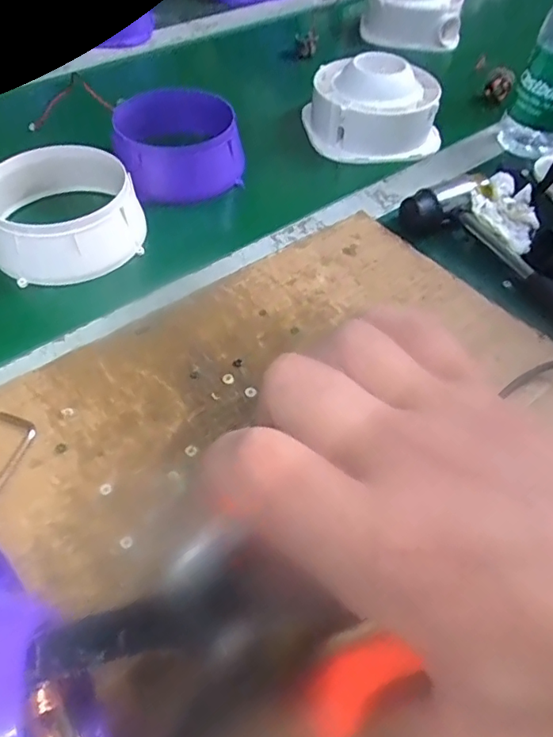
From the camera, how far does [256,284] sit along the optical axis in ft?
1.315

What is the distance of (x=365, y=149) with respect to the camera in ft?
2.010

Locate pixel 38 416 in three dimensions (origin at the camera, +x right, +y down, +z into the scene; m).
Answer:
(-0.142, 0.028, 0.315)

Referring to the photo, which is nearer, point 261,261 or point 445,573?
point 445,573

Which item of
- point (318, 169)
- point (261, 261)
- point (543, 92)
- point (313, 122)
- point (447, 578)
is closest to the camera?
point (447, 578)

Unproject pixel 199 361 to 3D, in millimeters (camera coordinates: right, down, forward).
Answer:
(-52, -5, 355)

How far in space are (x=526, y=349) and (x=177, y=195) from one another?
32.8cm

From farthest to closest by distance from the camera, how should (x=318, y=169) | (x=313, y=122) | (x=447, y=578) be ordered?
1. (x=318, y=169)
2. (x=313, y=122)
3. (x=447, y=578)

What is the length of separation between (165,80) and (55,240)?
0.441 metres

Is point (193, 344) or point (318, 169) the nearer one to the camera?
point (193, 344)

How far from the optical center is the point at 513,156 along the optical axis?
1.820 feet

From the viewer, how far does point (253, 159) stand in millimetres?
818

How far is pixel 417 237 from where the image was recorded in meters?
0.463

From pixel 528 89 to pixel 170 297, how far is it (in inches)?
16.04

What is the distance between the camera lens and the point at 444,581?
12.5 centimetres

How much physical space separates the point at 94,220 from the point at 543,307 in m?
0.337

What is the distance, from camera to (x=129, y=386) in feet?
1.103

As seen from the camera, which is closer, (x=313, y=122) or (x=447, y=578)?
(x=447, y=578)

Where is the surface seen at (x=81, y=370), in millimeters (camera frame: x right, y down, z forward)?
(-125, 1, 340)

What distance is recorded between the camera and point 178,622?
0.446ft

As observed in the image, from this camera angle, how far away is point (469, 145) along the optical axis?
0.551 m

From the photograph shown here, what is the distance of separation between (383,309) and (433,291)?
0.046m

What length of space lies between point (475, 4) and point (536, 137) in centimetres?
103.8
